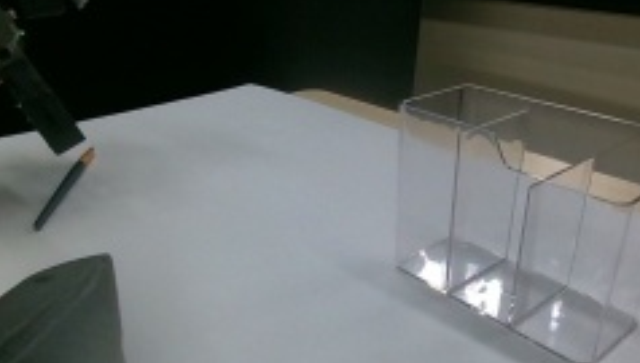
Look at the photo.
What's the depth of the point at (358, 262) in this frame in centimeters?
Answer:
36 centimetres.
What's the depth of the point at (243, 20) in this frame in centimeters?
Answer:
106 centimetres.
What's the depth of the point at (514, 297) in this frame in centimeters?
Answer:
28 centimetres.
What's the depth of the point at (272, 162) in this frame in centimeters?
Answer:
51 centimetres.
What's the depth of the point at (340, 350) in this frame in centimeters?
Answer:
28 centimetres.
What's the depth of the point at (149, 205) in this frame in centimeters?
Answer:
44 centimetres.
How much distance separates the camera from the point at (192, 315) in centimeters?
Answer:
31 centimetres.
